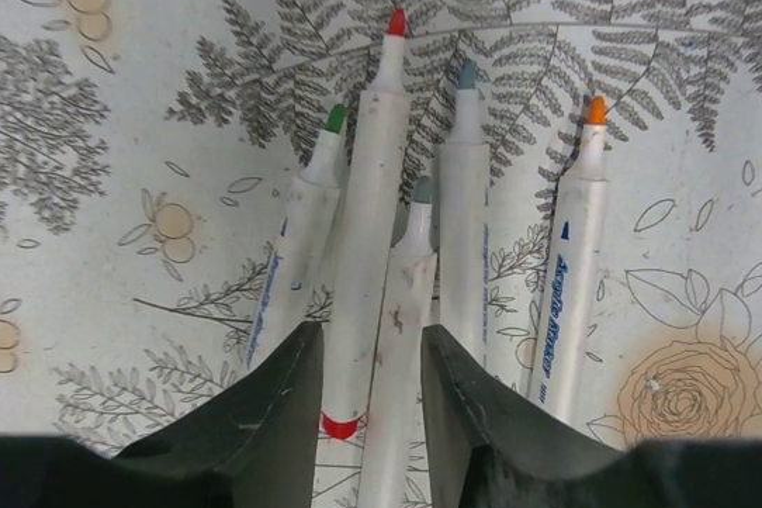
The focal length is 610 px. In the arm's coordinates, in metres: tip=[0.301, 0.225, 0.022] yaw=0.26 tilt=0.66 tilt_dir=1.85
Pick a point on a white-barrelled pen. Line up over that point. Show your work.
White-barrelled pen: pixel (301, 239)
Where the gripper would land: (373, 326)
Gap right in the image ≈ -0.018 m
Gap up in the image ≈ 0.023 m
Image right, in the arm's axes = (cos(yaw), sin(yaw)) = (cos(0.26), sin(0.26)) = (0.966, 0.257)
Image up, in the arm's axes = (-sin(yaw), cos(yaw)) = (-0.257, 0.966)
Move = gap right · image right + gap up · image up = -0.018 · (0.966, 0.257) + 0.023 · (-0.257, 0.966) = (-0.023, 0.018) m
Target = tip + move = (0.301, 0.225) + (-0.023, 0.018) = (0.278, 0.243) m
Length of the move = √((-0.023)² + 0.018²) = 0.029 m
Lined up already (within 0.02 m)? 0.029 ≥ 0.02, so no
